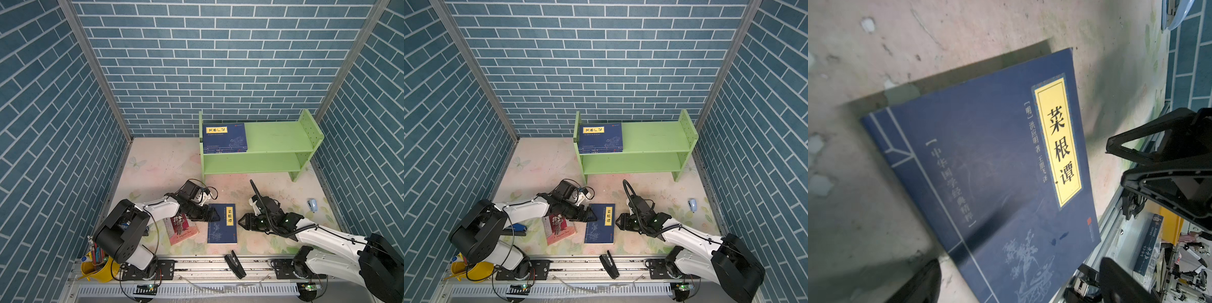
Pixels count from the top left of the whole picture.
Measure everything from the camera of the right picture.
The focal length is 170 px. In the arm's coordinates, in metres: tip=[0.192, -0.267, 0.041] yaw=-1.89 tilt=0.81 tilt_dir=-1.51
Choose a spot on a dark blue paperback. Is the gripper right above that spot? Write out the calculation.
Dark blue paperback: at (992, 184)
Spot straight below the gripper: (997, 251)
Gap right in the picture: about 0.000 m
Gap up in the picture: about 0.039 m
Picture right, in the arm's axes = (cos(yaw), sin(yaw)) = (cos(-1.89), sin(-1.89)) = (-0.314, -0.949)
Picture up, in the arm's axes = (-sin(yaw), cos(yaw)) = (0.949, -0.314)
Move = gap right * picture right + gap up * picture up = 0.000 * (-0.314, -0.949) + 0.039 * (0.949, -0.314) = (0.037, -0.012) m
Target = tip + move = (0.192, -0.267) + (0.037, -0.012) = (0.229, -0.279) m
Length of the move = sqrt(0.037^2 + (-0.012)^2) = 0.039 m
Lined up (within 0.02 m)? 0.039 >= 0.02, so no
